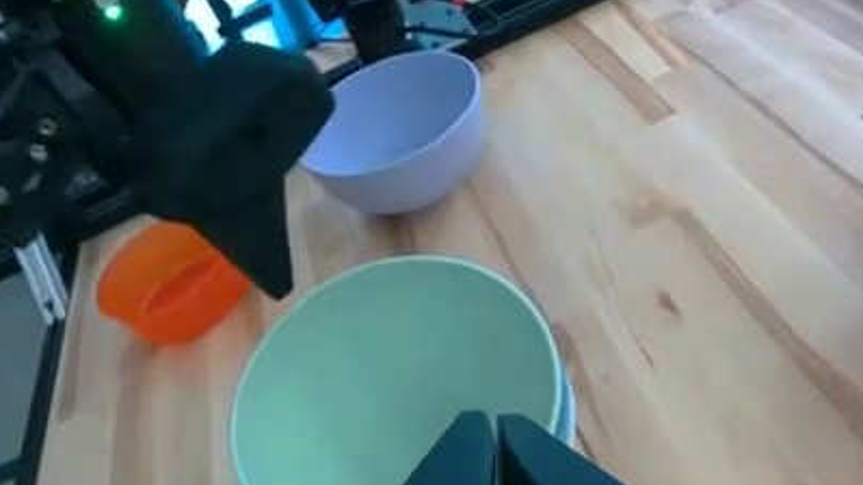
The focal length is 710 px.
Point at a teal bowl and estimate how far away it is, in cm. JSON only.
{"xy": [414, 343], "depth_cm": 35.2}
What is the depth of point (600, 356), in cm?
41.7
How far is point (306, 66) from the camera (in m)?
0.225
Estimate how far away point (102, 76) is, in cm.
24.7
